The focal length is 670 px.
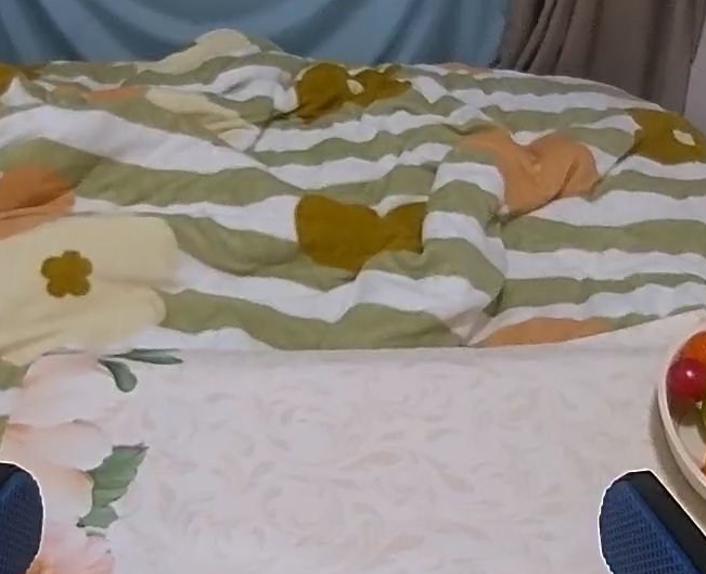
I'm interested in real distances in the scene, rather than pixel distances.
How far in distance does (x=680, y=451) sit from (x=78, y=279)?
0.689 m

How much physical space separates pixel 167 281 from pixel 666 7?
129.5 cm

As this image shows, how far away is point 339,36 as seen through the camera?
157.5cm

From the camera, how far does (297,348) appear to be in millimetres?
733

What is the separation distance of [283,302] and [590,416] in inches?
17.42

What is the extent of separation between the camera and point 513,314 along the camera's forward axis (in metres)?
0.807

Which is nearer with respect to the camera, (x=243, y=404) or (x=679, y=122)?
(x=243, y=404)

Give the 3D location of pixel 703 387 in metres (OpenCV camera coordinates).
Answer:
(0.244, 0.070, 0.416)

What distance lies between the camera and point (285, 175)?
3.413 feet

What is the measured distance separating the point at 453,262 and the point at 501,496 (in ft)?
1.344

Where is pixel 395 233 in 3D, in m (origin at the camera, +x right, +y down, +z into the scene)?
(0.055, -0.069, 0.865)

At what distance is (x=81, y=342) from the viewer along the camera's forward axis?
74.0 centimetres

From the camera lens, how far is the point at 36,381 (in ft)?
1.479

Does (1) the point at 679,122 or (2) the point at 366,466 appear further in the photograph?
(1) the point at 679,122

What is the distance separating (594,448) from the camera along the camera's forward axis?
0.429 metres

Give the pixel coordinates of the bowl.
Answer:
(688, 450)

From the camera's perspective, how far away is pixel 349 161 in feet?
3.497

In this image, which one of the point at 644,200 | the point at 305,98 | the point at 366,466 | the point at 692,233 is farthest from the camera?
the point at 305,98
